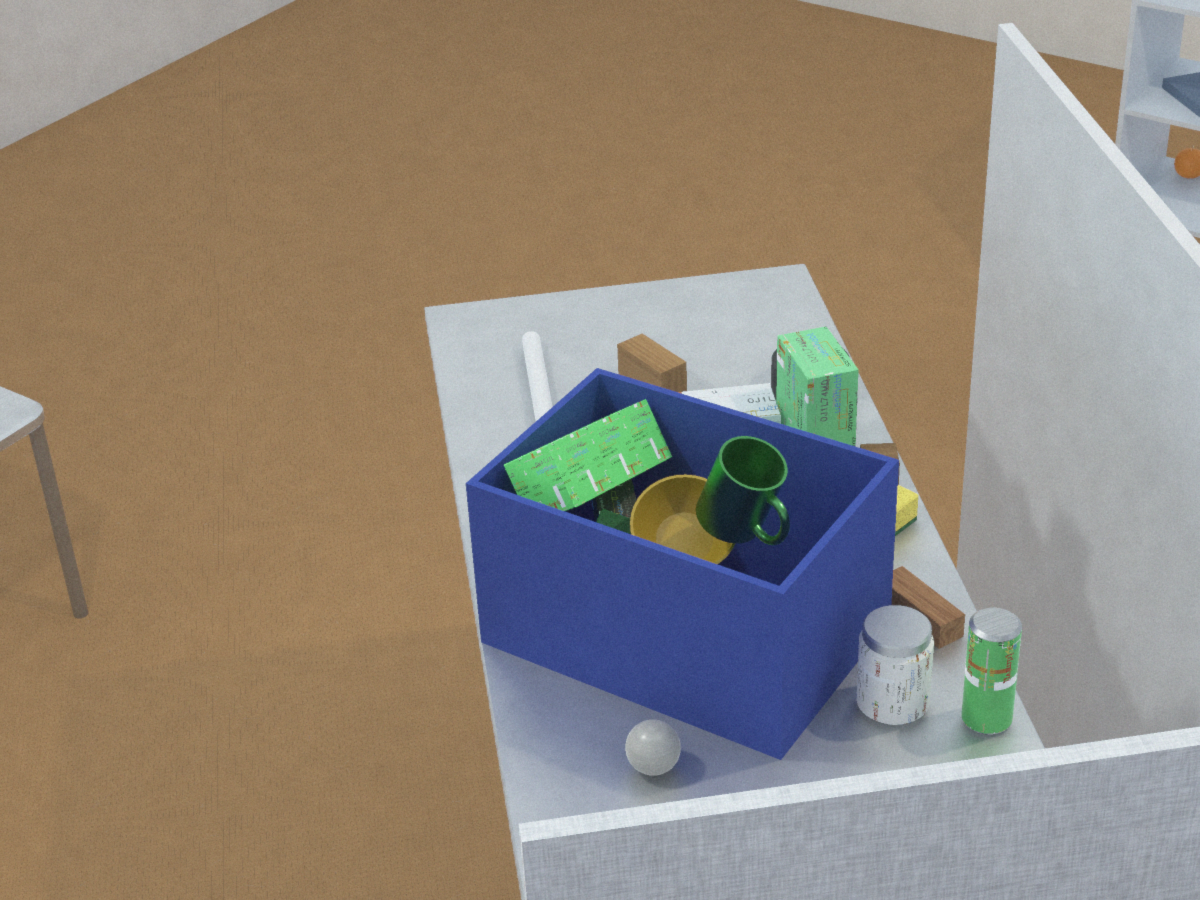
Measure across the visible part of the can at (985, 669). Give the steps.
True size ≈ 5.1 cm
Endpoints: (965, 668), (1016, 673)
Size in the image = √((1016 - 965)² + (673 - 668)²) = 51 px
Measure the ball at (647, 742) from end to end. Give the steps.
True size ≈ 5.5 cm
Endpoints: (633, 728), (672, 767)
Size in the image = √((672 - 633)² + (767 - 728)²) = 55 px
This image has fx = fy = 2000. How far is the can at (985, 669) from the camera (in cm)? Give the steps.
Depth = focal length × true size / size in the image = 2000 × 5.1 / 51 = 200.0 cm
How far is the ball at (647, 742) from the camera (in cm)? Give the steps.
Depth = focal length × true size / size in the image = 2000 × 5.5 / 55 = 200.0 cm
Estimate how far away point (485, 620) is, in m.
2.215
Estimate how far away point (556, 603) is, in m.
2.133
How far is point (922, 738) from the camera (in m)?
2.083
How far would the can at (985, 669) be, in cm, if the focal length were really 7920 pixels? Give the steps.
Depth = focal length × true size / size in the image = 7920 × 5.1 / 51 = 792.0 cm
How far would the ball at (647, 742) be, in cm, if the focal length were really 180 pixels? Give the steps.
Depth = focal length × true size / size in the image = 180 × 5.5 / 55 = 18.0 cm
